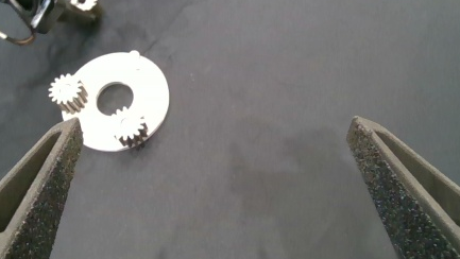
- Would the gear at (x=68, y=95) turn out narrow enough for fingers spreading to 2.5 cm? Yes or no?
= no
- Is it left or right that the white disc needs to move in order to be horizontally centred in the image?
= right
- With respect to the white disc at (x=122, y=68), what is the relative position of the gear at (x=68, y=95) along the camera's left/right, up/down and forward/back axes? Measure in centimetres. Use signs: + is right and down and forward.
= (-6.2, 3.8, -2.7)
